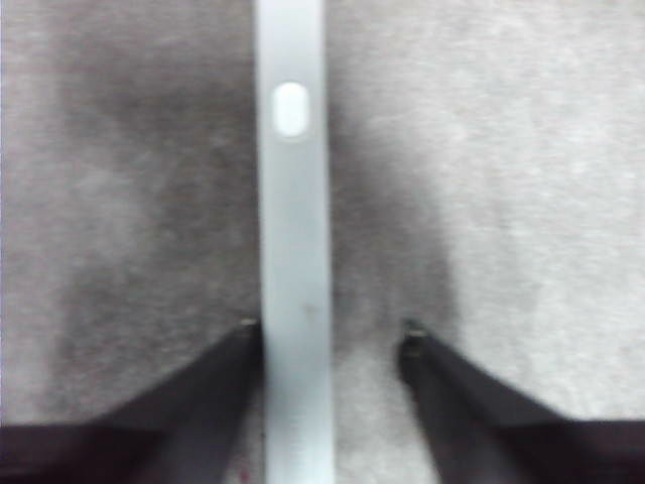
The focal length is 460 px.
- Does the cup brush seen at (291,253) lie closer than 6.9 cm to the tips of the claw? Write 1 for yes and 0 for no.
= 1
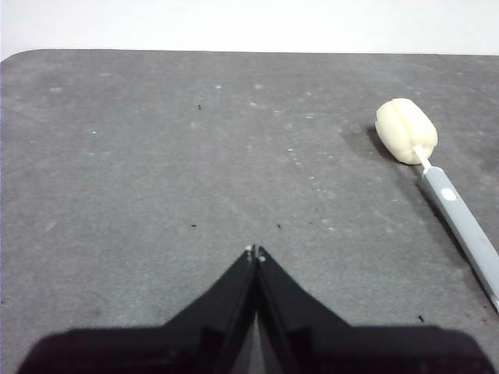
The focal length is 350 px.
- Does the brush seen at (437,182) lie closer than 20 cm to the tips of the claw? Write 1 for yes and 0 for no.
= 0
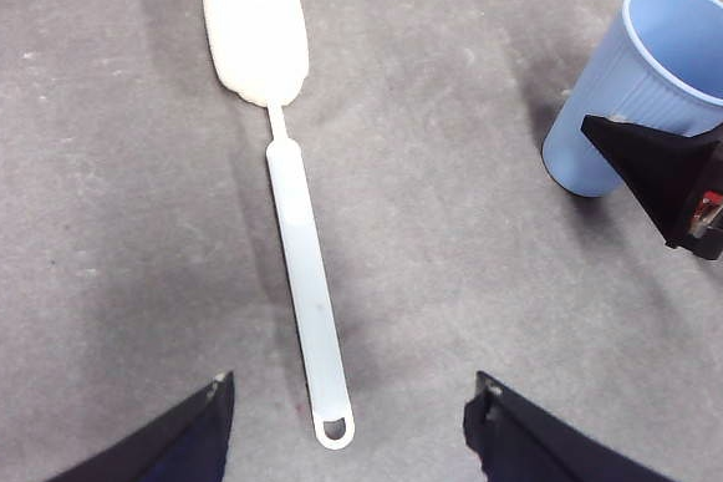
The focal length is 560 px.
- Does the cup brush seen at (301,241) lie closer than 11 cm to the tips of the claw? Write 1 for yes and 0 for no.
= 0
